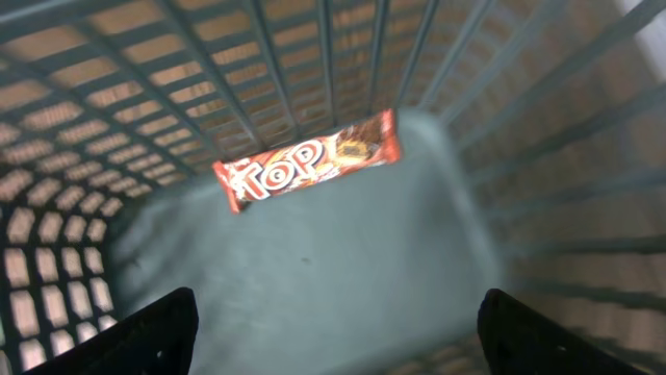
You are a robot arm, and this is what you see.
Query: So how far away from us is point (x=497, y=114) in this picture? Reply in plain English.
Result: The camera sees point (x=497, y=114) at a depth of 10.2 inches.
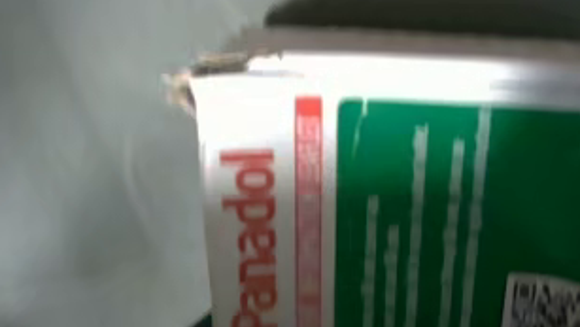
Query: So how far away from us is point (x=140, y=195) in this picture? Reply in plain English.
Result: The camera sees point (x=140, y=195) at a depth of 3.8 inches.
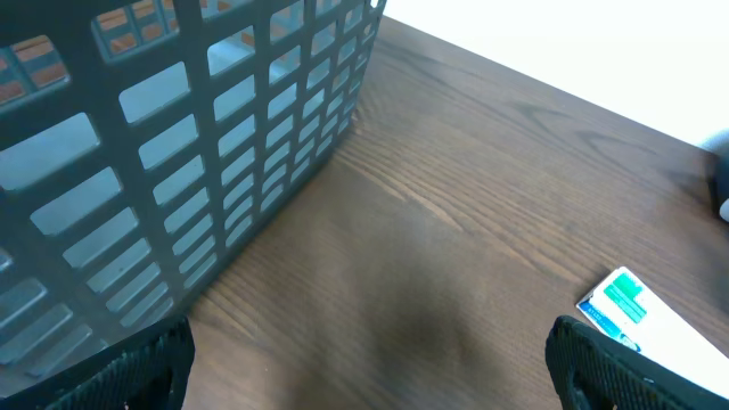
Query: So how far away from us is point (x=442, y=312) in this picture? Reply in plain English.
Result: The camera sees point (x=442, y=312) at a depth of 11.5 inches.
